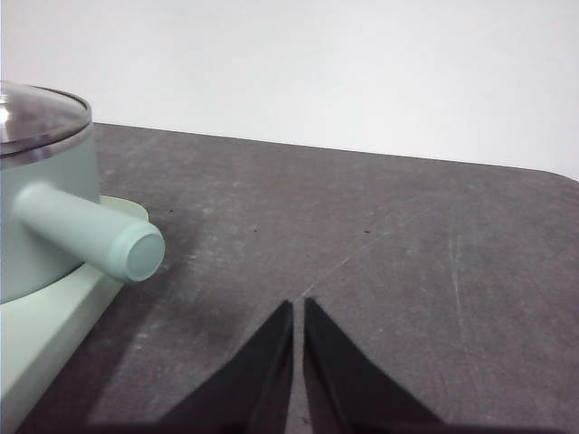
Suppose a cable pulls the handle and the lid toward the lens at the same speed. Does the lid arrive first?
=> No
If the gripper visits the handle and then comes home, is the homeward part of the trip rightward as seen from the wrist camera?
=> Yes
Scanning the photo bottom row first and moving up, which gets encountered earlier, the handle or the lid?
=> The handle
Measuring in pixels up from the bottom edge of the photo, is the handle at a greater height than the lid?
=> No
